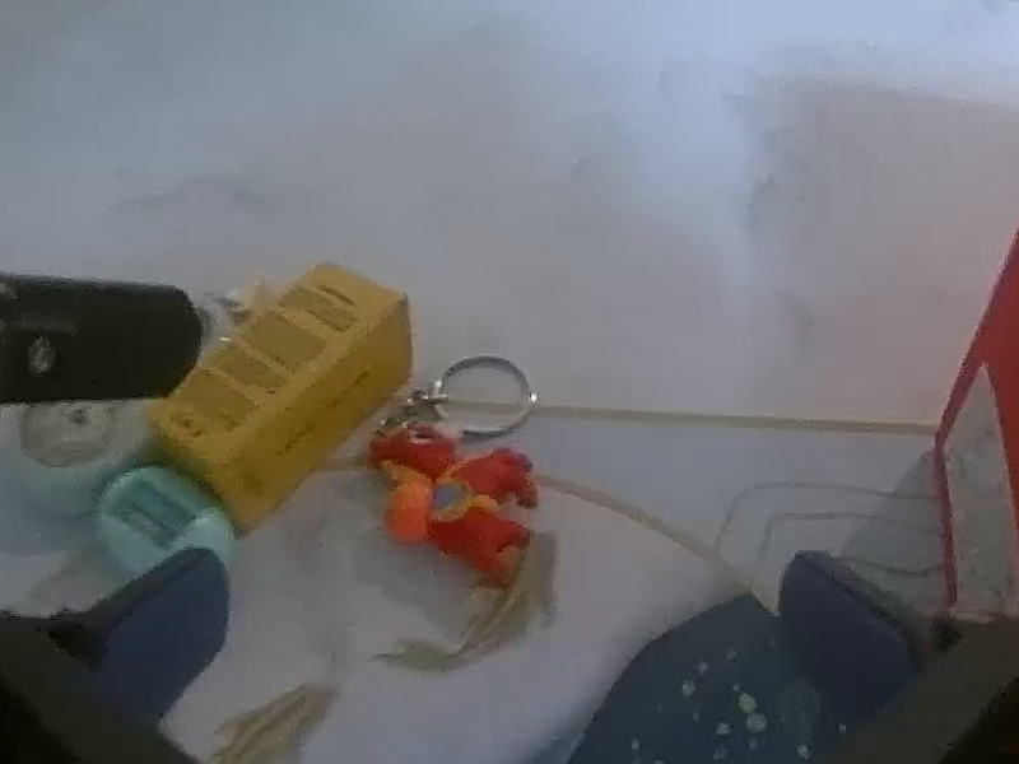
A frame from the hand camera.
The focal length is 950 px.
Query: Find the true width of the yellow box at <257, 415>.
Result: About 0.041 m.
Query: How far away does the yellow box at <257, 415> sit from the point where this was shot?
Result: Looks like 0.234 m.
